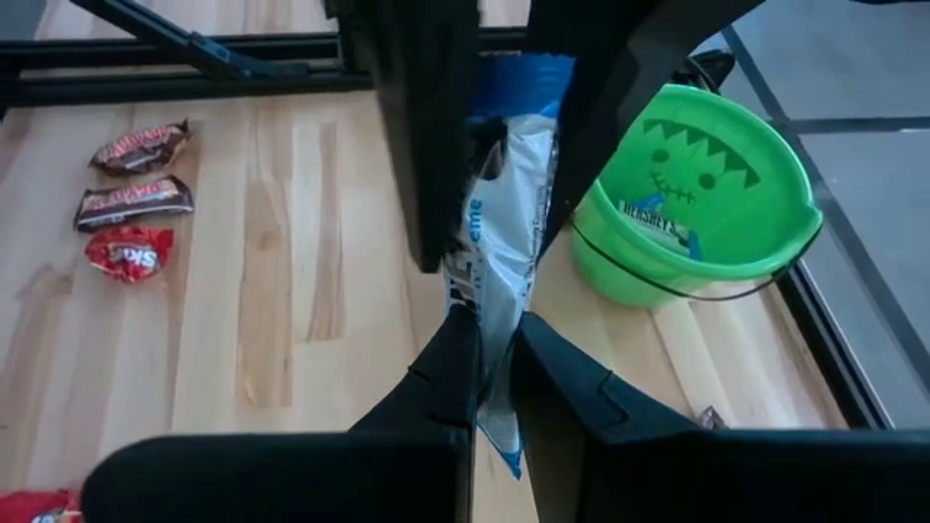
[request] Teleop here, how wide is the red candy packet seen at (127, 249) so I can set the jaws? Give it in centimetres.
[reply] 7
